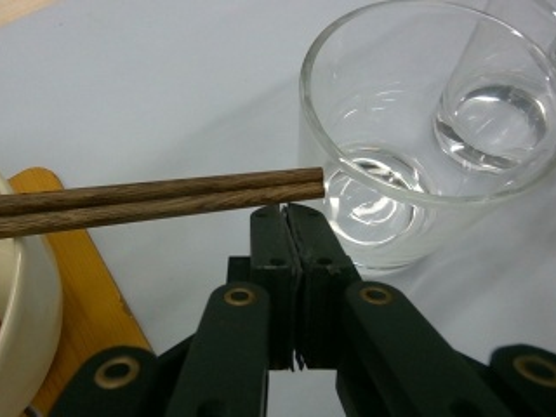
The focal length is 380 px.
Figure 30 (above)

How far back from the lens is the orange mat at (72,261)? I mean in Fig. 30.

6.5 inches

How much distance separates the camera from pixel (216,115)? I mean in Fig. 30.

8.2 inches

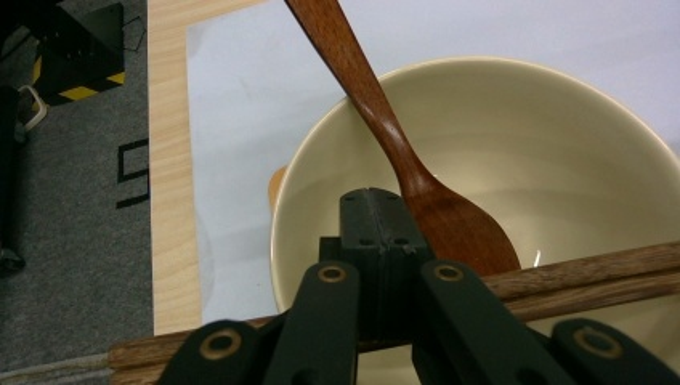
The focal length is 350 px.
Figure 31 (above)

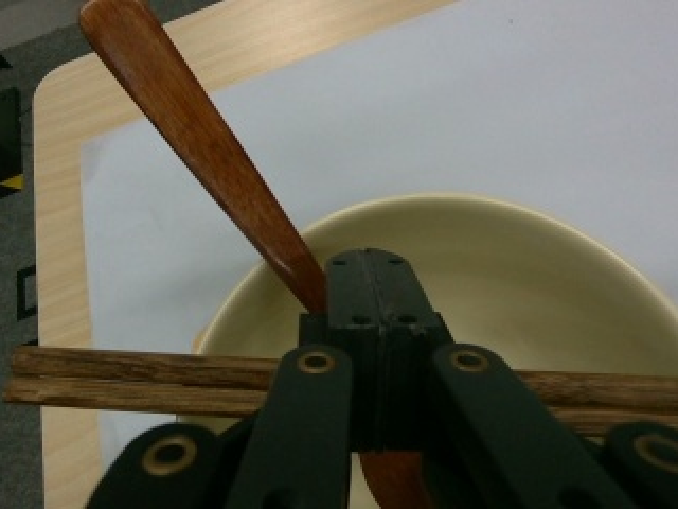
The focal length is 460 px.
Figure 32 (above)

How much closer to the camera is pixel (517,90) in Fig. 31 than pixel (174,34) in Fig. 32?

6.8 inches

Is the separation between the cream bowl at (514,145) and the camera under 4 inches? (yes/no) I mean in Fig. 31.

no

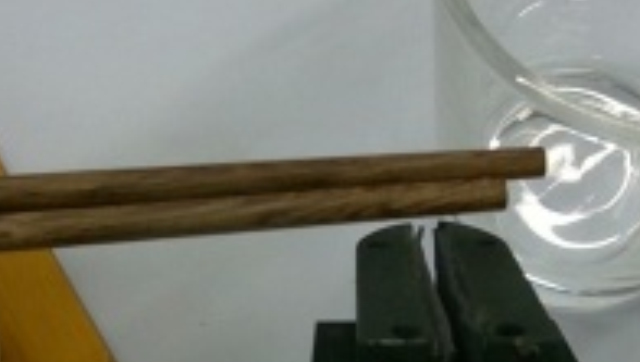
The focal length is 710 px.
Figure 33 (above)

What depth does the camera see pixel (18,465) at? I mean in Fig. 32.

33.0 inches

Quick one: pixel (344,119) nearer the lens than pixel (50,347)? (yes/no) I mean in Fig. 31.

yes

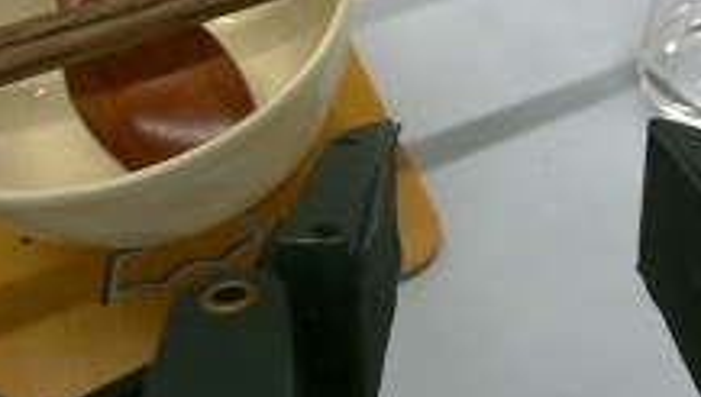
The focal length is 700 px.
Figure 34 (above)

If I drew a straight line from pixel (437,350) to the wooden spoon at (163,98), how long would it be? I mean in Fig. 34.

3.9 inches

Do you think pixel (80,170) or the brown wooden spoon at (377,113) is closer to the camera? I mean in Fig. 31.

the brown wooden spoon at (377,113)

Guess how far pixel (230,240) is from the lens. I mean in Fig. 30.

7.0 inches

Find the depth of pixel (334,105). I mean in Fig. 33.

7.8 inches

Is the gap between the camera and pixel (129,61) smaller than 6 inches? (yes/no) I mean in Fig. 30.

no

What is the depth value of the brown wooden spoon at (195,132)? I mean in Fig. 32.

4.4 inches

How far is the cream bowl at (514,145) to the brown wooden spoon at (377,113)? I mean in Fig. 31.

2.3 inches

